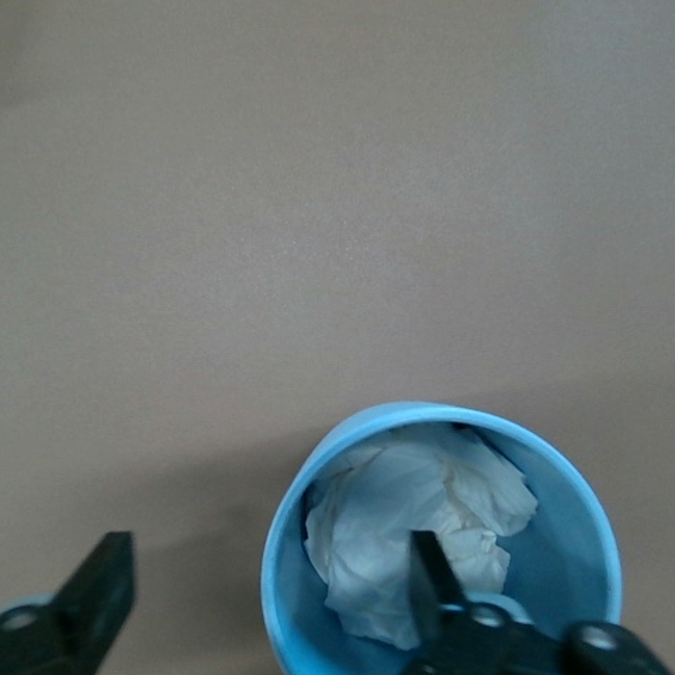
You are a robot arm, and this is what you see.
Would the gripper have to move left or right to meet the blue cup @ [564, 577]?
right
